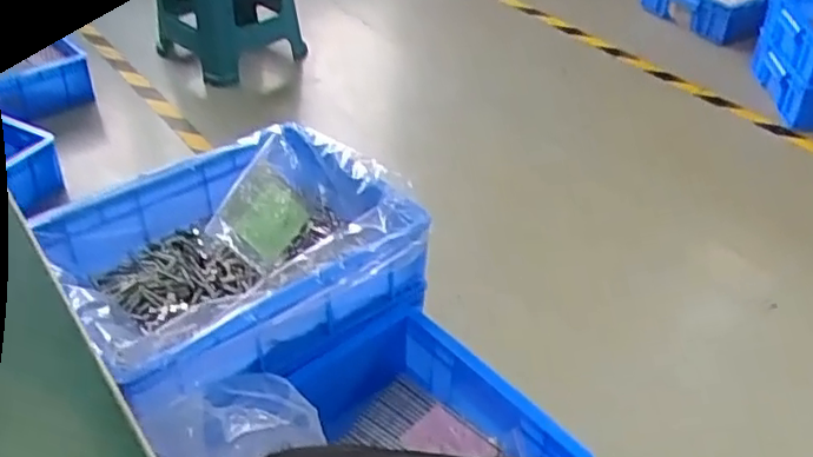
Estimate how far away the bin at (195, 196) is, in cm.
92.8
